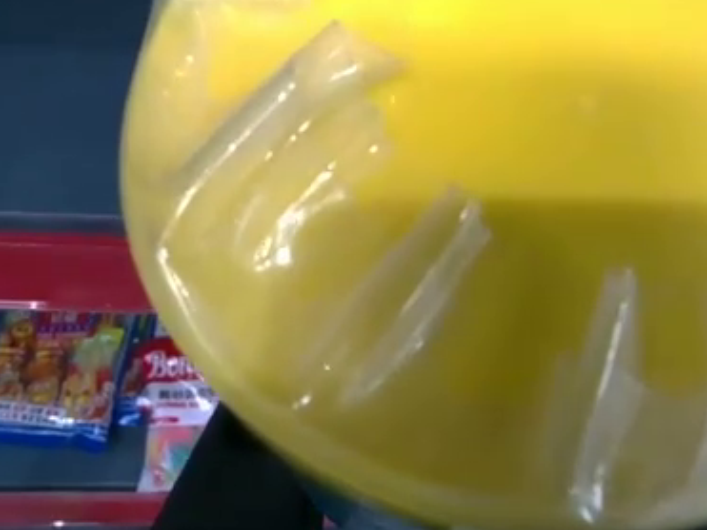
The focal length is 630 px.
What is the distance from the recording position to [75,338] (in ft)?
2.289

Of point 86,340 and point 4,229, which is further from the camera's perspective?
point 86,340

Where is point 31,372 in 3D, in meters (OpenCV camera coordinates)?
(-0.335, 0.114, 0.672)

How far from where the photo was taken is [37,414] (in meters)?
0.648

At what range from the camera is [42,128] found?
1.146 ft

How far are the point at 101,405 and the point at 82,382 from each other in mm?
34

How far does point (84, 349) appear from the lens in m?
0.691

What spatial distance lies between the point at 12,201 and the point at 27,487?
1.422ft

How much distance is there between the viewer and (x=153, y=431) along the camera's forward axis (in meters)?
0.654

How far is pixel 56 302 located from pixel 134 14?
207 millimetres

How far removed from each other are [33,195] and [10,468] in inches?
17.36

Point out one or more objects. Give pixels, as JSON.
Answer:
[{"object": "held can", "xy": [542, 210]}]

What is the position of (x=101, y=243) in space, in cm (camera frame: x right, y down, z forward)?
(-11.8, -1.0, 30.4)

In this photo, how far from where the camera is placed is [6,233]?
1.006ft

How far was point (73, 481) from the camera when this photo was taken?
2.086ft

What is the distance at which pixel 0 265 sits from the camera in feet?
1.012
